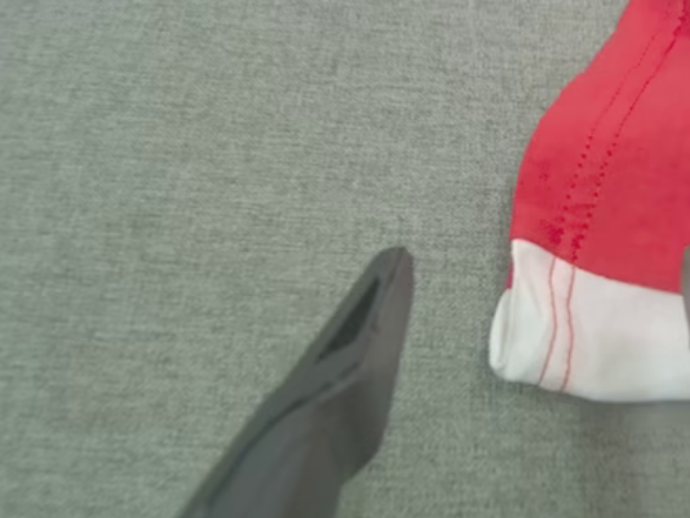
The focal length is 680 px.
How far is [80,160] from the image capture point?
0.172 meters

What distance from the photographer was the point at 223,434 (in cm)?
13.6

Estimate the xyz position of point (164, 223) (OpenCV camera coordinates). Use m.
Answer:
(-0.037, -0.008, 0.160)

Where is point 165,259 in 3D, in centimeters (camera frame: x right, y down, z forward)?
(-3.6, 0.0, 15.6)

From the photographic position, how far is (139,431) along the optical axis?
0.139 m

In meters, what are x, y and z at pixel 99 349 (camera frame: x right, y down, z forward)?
(-0.046, 0.018, 0.149)

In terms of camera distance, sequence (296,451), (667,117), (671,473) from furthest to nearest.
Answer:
(667,117) > (671,473) > (296,451)

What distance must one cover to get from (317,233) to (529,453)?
2.60 inches

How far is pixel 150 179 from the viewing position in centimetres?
16.7

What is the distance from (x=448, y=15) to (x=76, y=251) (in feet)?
0.359

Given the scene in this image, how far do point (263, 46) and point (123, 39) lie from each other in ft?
0.116

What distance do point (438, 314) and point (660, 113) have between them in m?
0.069

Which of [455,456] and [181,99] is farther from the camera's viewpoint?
[181,99]

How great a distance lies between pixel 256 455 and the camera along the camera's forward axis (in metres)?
0.077

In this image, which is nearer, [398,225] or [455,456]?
[455,456]

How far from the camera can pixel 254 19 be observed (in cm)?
19.2

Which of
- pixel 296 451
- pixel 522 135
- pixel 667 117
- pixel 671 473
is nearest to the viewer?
pixel 296 451

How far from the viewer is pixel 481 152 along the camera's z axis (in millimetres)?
160

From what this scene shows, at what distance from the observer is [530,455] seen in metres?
0.124

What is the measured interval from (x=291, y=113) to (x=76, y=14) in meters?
0.069

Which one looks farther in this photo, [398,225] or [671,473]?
[398,225]

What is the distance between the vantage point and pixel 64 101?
182 mm

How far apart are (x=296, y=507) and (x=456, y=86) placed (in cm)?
12.6
